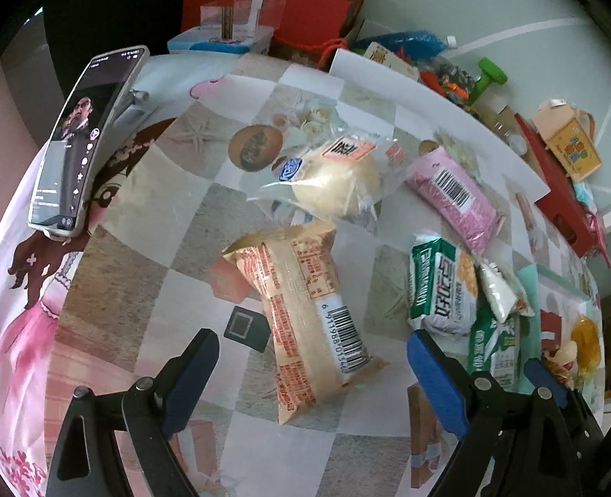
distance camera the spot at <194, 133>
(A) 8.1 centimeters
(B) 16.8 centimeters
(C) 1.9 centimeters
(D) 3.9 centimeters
B

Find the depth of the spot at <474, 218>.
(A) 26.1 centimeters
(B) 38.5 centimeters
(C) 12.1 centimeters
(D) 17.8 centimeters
D

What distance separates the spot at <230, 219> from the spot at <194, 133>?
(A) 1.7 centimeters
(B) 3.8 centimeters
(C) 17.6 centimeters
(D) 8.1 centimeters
D

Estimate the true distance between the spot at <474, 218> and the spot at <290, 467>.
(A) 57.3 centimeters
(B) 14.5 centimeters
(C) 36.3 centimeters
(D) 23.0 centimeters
D

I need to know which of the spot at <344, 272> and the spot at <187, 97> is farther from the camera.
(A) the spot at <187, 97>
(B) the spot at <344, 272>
A

